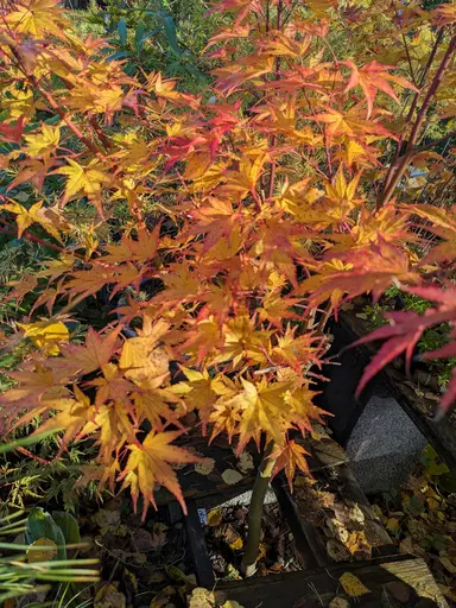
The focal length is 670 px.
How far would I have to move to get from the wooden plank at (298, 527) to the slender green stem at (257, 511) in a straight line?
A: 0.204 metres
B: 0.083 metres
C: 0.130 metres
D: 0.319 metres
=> B
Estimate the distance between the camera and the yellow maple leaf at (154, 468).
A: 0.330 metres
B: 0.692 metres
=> B
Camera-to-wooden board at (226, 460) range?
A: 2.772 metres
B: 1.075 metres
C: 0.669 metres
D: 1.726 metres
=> B
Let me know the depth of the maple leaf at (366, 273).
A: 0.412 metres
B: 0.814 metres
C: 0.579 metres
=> C
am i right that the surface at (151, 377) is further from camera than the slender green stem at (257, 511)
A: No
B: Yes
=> A
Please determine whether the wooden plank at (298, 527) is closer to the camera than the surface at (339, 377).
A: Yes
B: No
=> A
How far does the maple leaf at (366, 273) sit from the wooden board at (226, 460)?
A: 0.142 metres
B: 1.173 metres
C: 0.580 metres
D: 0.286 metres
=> C
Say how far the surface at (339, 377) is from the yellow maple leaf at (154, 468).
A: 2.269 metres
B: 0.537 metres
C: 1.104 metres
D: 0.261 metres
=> B
